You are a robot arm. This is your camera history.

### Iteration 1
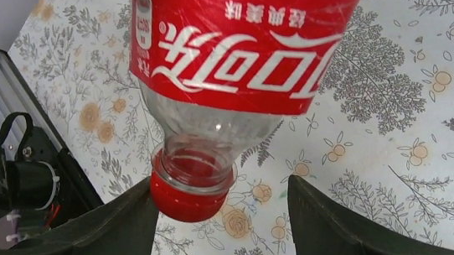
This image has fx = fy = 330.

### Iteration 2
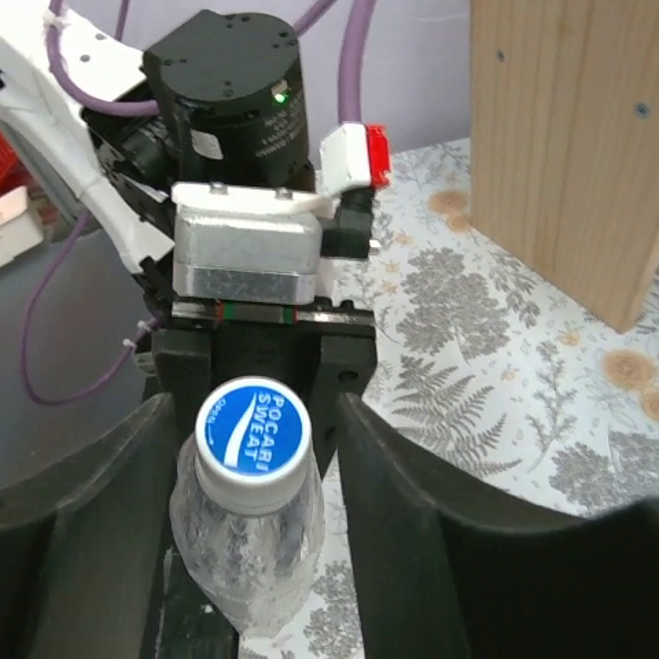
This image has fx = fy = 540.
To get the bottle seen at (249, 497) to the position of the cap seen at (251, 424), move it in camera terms 1 mm right, 18 mm up and 3 mm forward.
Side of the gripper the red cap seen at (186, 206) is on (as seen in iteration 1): left
